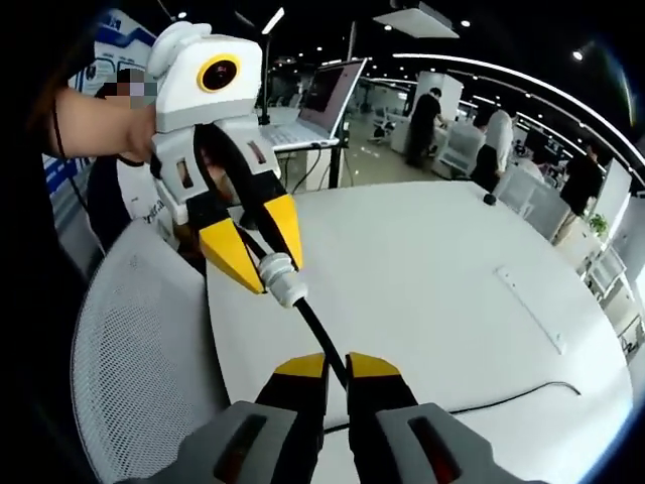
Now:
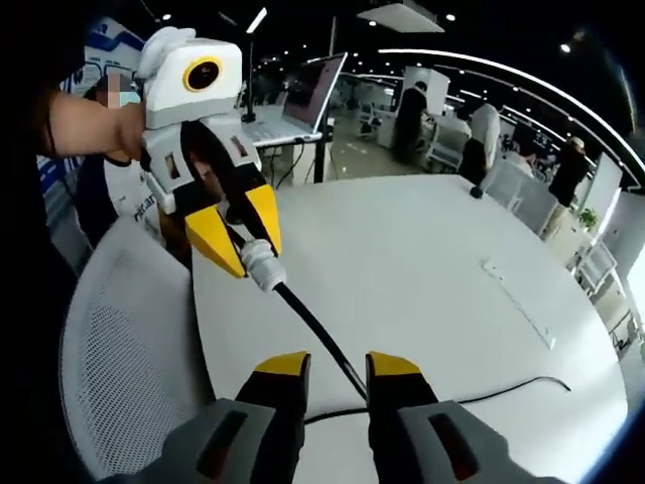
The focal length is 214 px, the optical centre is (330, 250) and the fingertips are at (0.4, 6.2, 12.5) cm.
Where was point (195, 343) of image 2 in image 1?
[209, 348]
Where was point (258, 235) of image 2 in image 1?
[277, 248]
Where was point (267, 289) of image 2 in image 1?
[287, 306]
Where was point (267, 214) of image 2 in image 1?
[287, 227]
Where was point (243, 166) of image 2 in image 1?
[261, 174]
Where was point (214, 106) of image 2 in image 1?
[230, 108]
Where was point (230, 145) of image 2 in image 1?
[247, 151]
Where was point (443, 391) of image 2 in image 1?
[456, 398]
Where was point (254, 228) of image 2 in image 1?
[273, 241]
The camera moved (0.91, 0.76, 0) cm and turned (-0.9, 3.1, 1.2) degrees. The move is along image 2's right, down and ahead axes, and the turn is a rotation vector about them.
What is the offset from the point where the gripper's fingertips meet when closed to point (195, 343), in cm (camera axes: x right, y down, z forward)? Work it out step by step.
Match in image 1: (209, 348)
Lens distortion: too large to triangulate
Estimated depth ≈ 24.2 cm
Right of the camera ≈ -19.7 cm
Down from the camera ≈ 13.4 cm
Offset = (right, down, depth) - fingertips = (-19.7, 13.4, 24.2) - (0.4, 6.2, 12.5) = (-20.1, 7.2, 11.7) cm
Would the fingertips close on that exact spot? no
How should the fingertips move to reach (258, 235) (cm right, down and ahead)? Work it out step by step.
Match in image 1: (277, 248)
Lens distortion: too large to triangulate
Estimated depth ≈ 14.2 cm
Right of the camera ≈ -5.0 cm
Down from the camera ≈ -1.0 cm
Offset = (right, down, depth) - fingertips = (-5.0, -1.0, 14.2) - (0.4, 6.2, 12.5) = (-5.4, -7.2, 1.7) cm
Would the fingertips close on that exact spot? no
